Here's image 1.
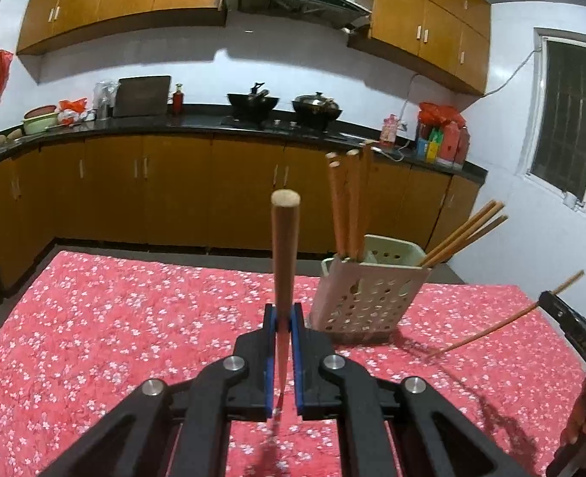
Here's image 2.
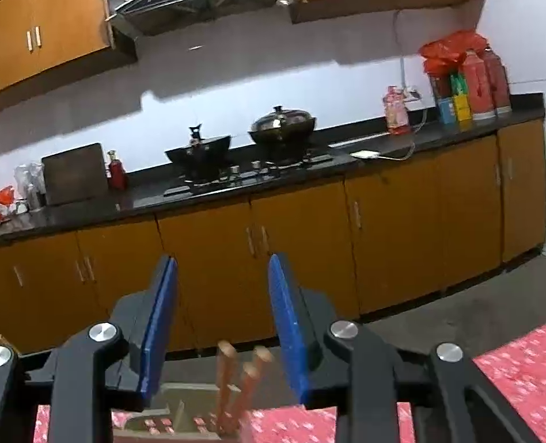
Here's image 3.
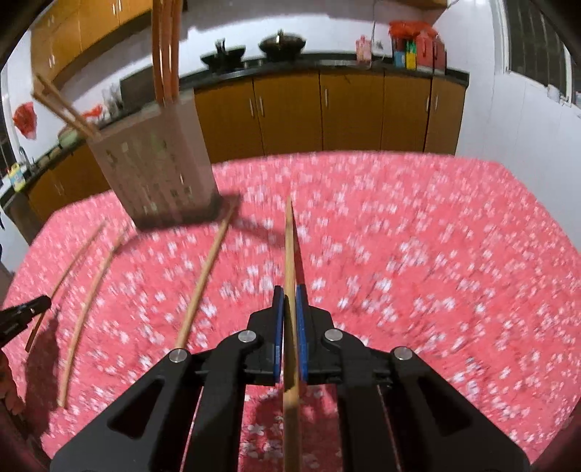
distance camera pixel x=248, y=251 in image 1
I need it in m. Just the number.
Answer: 1.62
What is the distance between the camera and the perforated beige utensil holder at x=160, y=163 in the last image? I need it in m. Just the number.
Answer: 0.19
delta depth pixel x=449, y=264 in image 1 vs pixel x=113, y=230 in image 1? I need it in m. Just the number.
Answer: 0.64
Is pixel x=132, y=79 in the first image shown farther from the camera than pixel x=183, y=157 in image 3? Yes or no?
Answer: yes
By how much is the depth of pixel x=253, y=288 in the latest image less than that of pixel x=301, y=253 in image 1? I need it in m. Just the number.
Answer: 1.47
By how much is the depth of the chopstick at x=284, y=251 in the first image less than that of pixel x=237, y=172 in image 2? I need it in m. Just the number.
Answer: 1.42
